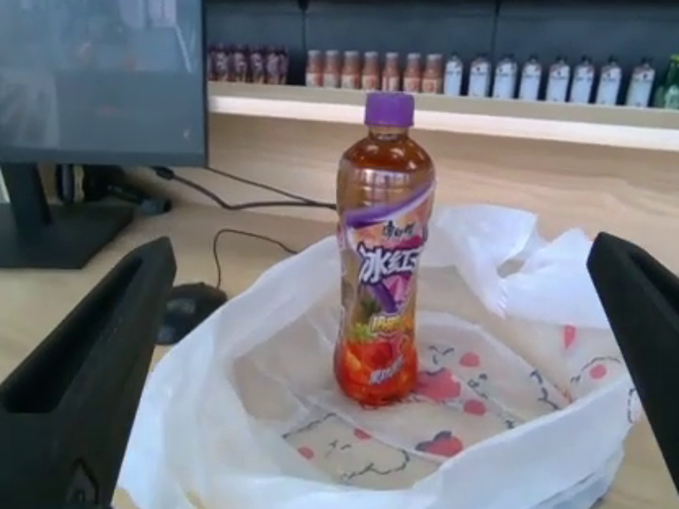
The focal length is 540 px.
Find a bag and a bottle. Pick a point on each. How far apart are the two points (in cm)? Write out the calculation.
Bag: at (219, 421), depth: about 31.6 cm
Bottle: at (382, 248), depth: about 32.2 cm
Offset in the image plane: about 14.1 cm
Depth offset = 32.2 - 31.6 = 0.6 cm
Straight-line distance = sqrt(offset in the image plane^2 + depth offset^2) = sqrt(14.1^2 + 0.6^2) = 14.1 cm
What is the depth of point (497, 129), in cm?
51.7
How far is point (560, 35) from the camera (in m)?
1.90
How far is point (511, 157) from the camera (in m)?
0.61
